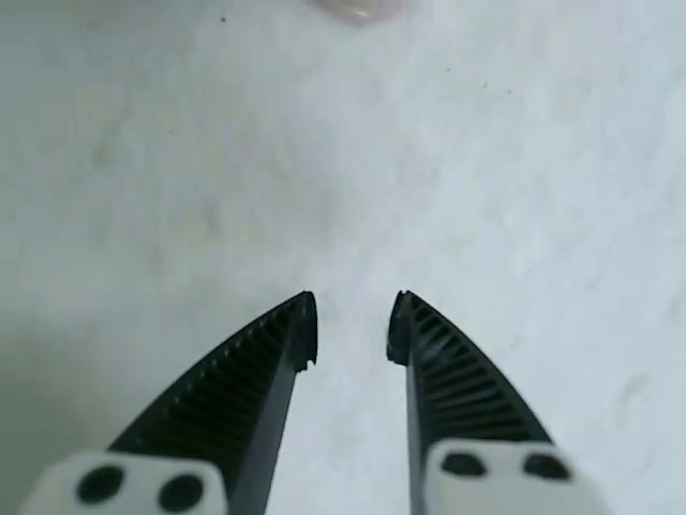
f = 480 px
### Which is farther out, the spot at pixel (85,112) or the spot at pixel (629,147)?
the spot at pixel (629,147)

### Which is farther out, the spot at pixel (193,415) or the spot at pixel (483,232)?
the spot at pixel (483,232)

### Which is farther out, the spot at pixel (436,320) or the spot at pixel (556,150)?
the spot at pixel (556,150)

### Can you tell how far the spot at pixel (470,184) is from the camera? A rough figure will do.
~16 centimetres

